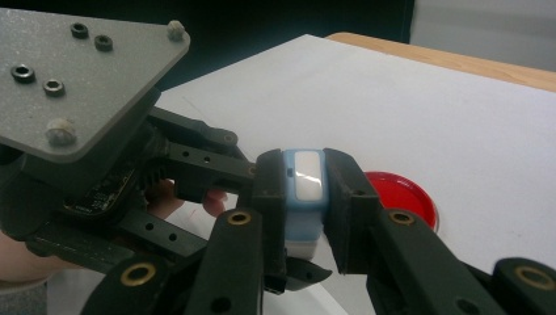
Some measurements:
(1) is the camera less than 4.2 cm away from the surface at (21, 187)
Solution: Nope
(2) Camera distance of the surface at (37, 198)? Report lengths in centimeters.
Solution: Approx. 8.4 cm
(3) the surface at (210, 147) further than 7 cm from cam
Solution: Yep
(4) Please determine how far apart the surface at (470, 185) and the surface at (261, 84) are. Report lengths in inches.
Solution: Approx. 11.9 in
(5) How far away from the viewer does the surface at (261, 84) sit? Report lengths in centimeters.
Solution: Approx. 43.4 cm
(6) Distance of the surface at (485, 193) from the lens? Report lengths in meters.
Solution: Approx. 0.222 m
